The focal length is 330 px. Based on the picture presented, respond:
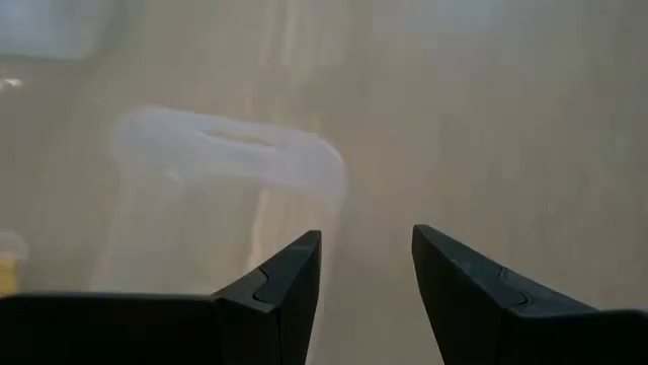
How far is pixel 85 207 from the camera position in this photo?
0.264 metres

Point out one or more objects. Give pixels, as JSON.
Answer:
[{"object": "clear bin", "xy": [219, 183]}]

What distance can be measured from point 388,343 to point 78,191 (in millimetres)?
273

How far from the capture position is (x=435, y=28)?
28.4cm

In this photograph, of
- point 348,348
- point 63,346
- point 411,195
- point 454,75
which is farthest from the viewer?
point 454,75

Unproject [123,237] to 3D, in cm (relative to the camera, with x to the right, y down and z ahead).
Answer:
(-16.1, 4.1, 25.7)

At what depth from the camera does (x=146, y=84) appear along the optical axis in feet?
0.939

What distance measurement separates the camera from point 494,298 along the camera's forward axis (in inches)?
2.39

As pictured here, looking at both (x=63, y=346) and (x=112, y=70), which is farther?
(x=112, y=70)

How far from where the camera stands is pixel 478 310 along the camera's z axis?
2.61 inches

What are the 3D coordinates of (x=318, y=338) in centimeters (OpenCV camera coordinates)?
(-0.6, 10.8, 23.2)

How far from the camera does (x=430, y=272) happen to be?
0.089 metres

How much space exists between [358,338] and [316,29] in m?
0.255

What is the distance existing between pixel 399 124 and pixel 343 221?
91mm

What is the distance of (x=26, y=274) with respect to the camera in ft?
0.831

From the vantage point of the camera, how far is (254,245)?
249mm

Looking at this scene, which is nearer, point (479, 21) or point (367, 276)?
point (367, 276)

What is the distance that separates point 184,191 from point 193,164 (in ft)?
0.074
